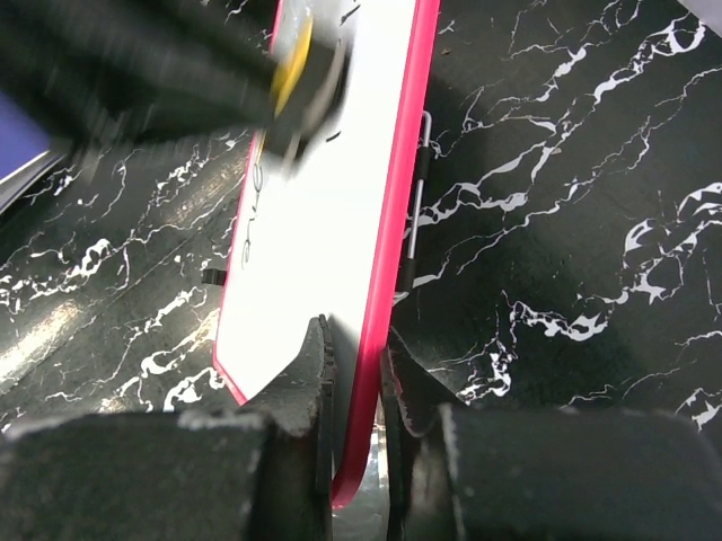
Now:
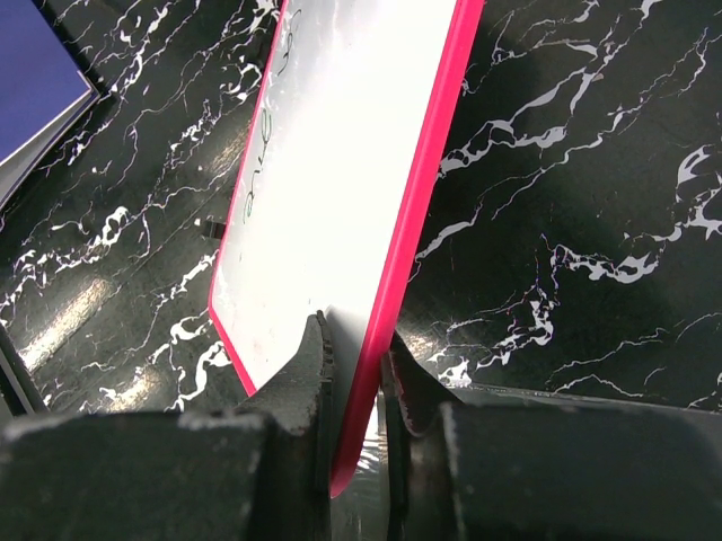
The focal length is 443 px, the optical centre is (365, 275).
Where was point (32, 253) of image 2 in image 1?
[8, 278]
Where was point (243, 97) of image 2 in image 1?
[231, 144]
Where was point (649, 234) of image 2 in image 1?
[599, 296]
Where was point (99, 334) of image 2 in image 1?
[68, 363]
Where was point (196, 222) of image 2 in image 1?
[176, 259]
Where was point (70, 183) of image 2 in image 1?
[54, 212]
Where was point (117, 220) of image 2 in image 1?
[98, 252]
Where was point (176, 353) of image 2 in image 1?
[145, 387]
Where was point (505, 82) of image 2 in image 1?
[474, 149]
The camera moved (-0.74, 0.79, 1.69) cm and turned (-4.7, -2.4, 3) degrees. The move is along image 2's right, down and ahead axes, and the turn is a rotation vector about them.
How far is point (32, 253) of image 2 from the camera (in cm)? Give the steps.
Same point in image 1: (8, 278)
Lens distortion: small
Without the rotation = (8, 278) rotated by (4.7, 2.4, -3) degrees = (37, 260)
Parallax in y = 260 - 253 = 7 px, too small to triangulate
Depth ≈ 45.9 cm
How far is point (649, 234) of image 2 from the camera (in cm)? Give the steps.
Same point in image 1: (599, 296)
Lens distortion: small
Without the rotation = (599, 296) rotated by (4.7, 2.4, -3) degrees = (623, 247)
Parallax in x = 623 - 649 = -26 px
Pixels from centre = 623 - 365 = 258 px
Depth = (focal length · move right - pixels from centre · move ahead) / parallax = (443 · (-0.74) - 258 · 1.69) / (-26) = (-327.82 - 436.02) / (-26) = -763.84 / (-26) = 29.4 cm
